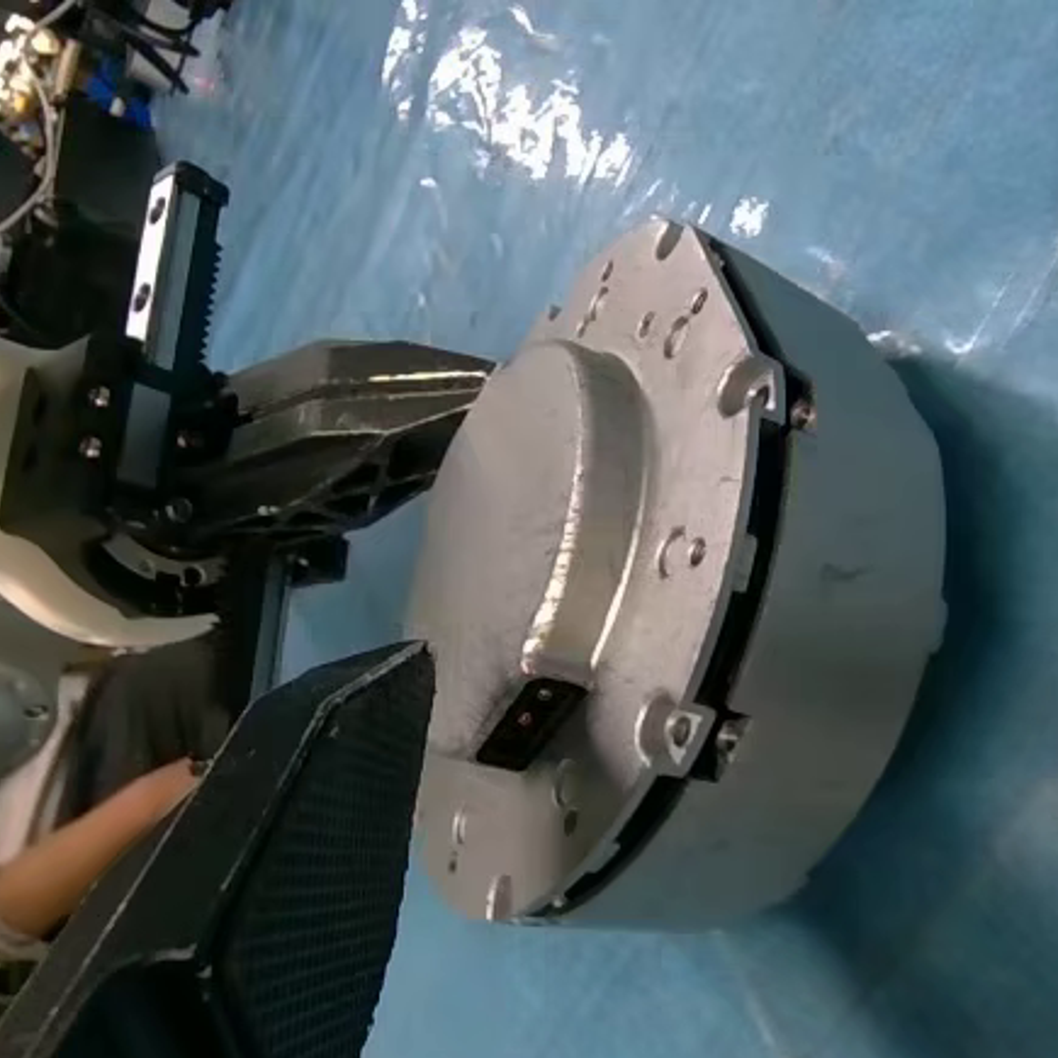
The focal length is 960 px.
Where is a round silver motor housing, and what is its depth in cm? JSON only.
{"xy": [674, 606], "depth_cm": 9.3}
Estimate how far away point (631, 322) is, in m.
0.117
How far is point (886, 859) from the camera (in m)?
0.122
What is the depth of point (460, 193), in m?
0.280
